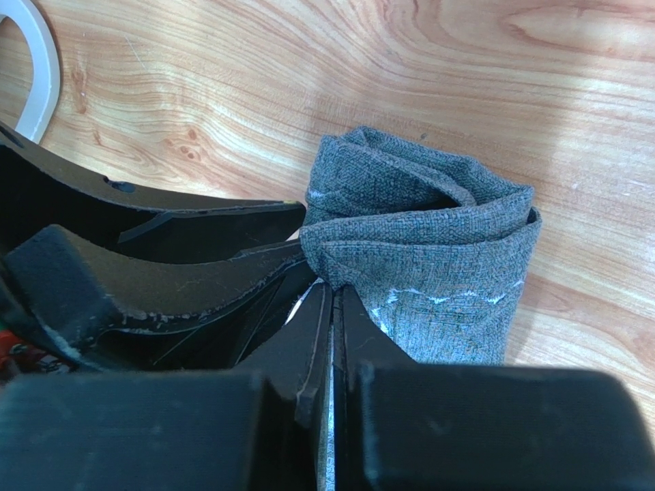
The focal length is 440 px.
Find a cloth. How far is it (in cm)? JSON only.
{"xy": [420, 230], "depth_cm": 13.8}
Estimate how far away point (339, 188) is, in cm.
16.2
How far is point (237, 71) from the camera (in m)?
0.207
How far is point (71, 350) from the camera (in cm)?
6.8
